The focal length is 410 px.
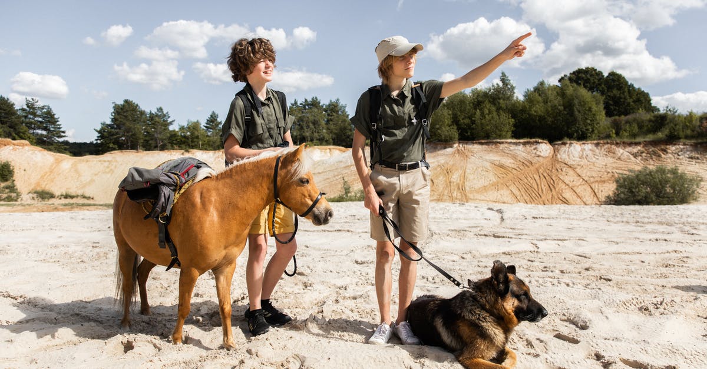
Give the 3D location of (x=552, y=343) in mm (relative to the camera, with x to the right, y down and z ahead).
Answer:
(1794, 1431, 3732)

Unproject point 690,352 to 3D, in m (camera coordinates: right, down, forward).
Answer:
(2.78, 1.39, 3.42)

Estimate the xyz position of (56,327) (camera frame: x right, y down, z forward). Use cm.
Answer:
(-295, 142, 411)

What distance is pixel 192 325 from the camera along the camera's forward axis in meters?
4.32

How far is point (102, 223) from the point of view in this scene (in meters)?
11.3

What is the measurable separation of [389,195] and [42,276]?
5439mm

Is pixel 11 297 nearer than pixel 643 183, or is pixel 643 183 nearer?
pixel 11 297

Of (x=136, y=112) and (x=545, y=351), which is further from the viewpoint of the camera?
(x=136, y=112)

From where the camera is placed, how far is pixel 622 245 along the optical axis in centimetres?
786

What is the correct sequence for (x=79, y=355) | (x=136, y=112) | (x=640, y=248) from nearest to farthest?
(x=79, y=355), (x=640, y=248), (x=136, y=112)

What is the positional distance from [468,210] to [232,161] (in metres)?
9.20

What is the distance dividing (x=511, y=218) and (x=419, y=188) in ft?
26.9

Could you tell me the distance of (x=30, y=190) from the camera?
104 ft

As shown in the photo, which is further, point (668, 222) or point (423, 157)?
point (668, 222)

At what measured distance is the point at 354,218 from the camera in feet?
37.6

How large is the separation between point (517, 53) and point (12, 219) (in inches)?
559

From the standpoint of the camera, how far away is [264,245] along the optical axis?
163 inches

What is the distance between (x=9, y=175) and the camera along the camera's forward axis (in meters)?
31.7

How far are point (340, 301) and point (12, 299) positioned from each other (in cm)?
396

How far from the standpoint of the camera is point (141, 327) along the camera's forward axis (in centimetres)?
445

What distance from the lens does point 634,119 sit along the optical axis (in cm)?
2731

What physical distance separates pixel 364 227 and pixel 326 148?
26.2m

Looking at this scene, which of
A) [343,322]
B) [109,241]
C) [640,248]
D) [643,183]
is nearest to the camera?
[343,322]
